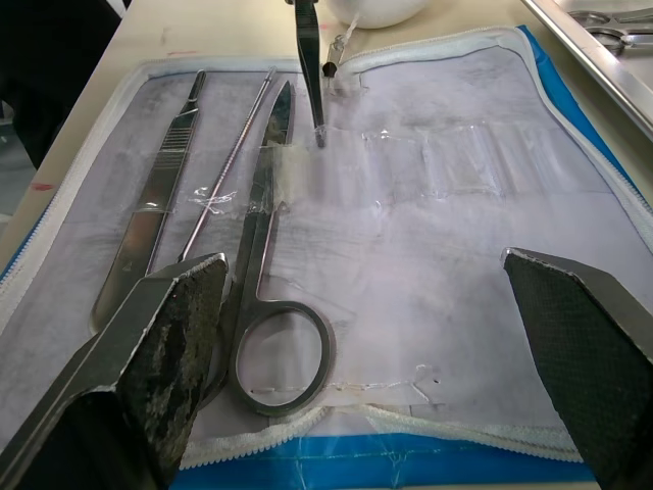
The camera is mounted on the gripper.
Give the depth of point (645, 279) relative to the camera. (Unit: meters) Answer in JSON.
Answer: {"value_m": 0.097}
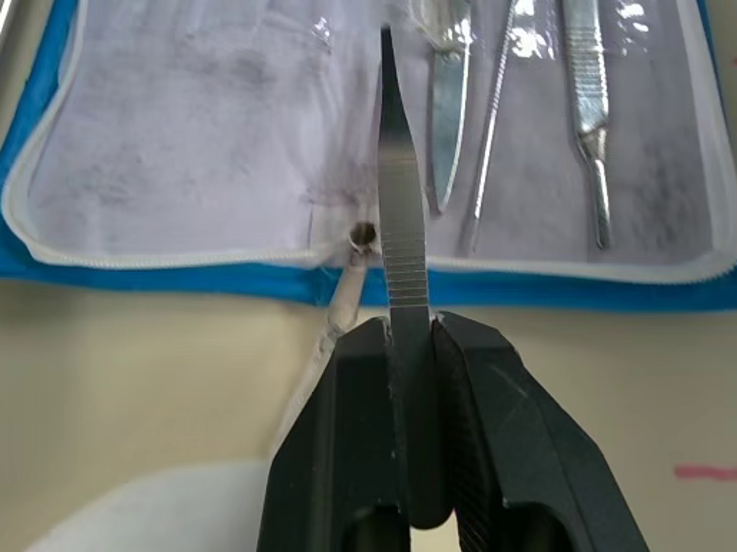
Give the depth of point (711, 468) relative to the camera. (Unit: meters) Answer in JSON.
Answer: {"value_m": 0.118}
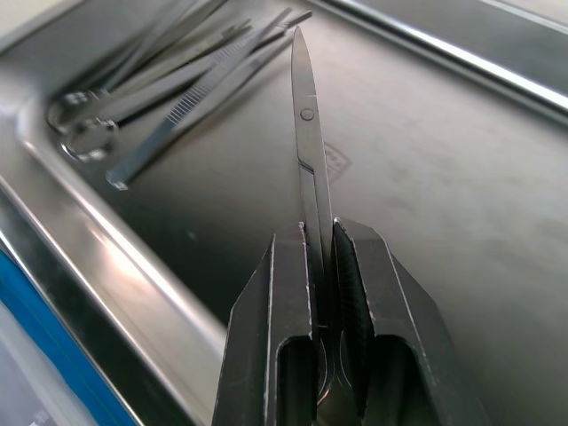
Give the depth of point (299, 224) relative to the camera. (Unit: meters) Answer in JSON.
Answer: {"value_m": 0.089}
